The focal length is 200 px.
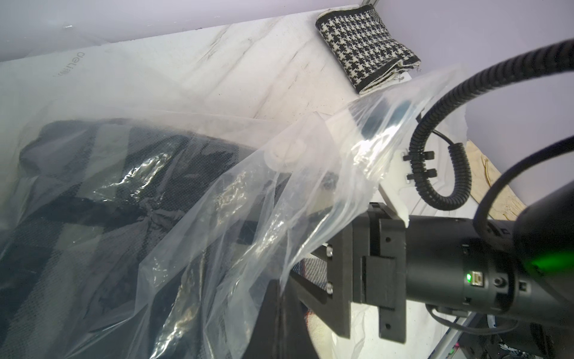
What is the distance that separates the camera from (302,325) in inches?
2.63

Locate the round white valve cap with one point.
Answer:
(285, 153)

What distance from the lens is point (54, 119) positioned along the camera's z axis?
29.2cm

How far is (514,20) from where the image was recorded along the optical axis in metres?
0.447

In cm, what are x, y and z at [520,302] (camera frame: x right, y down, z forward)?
(13.7, 6.8, 11.6)

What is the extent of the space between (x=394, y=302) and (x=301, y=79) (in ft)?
1.392

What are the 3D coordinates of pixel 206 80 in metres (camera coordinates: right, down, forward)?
(-0.145, -0.169, 0.378)

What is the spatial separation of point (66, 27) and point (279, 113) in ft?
1.216

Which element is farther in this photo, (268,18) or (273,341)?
(268,18)

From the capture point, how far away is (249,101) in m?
0.391

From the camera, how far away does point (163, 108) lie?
0.340 metres

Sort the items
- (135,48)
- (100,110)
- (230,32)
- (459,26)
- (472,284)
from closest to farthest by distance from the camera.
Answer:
1. (472,284)
2. (100,110)
3. (135,48)
4. (230,32)
5. (459,26)

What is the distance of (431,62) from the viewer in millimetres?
606

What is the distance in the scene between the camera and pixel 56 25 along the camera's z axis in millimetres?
319

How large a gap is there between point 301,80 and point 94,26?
0.381 metres

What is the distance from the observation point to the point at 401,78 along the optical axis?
0.522 m

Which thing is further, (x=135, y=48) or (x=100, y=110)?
(x=135, y=48)

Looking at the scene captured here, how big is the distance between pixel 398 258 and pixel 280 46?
0.472 metres
